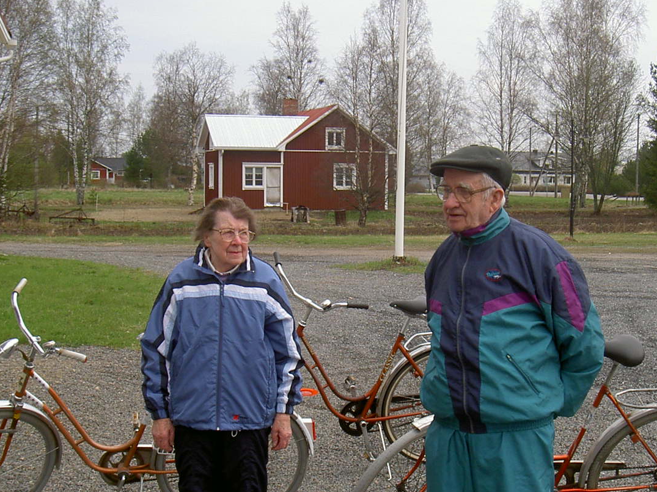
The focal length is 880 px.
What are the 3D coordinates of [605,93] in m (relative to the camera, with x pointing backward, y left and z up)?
(-49.58, -15.67, 8.67)

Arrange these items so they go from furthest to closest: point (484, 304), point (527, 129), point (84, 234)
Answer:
point (527, 129), point (84, 234), point (484, 304)

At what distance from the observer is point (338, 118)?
48.9m

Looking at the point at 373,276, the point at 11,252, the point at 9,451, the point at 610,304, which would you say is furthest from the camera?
the point at 11,252

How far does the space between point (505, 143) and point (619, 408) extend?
53.8 metres

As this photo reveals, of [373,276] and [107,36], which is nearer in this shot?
[373,276]

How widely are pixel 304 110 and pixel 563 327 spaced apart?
203 ft

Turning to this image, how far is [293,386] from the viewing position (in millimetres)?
3864

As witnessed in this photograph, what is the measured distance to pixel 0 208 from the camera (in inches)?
1412

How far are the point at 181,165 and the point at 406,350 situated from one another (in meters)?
76.2

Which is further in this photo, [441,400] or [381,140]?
[381,140]

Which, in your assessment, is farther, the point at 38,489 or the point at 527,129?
the point at 527,129

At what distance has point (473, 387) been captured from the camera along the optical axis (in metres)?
2.95

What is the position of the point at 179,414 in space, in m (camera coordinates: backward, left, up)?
(-3.63, 0.61, -0.69)

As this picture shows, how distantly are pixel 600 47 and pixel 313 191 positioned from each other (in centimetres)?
1799

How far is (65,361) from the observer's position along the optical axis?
27.6 ft

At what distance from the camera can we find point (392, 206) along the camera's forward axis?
51.7 meters

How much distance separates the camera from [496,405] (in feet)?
9.56

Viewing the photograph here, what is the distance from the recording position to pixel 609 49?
1944 inches

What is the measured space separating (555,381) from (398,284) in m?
12.4

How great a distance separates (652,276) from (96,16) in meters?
37.7

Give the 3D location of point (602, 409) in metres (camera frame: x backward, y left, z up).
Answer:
(-7.05, -2.24, -1.34)

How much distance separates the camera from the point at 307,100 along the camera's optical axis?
6401 cm
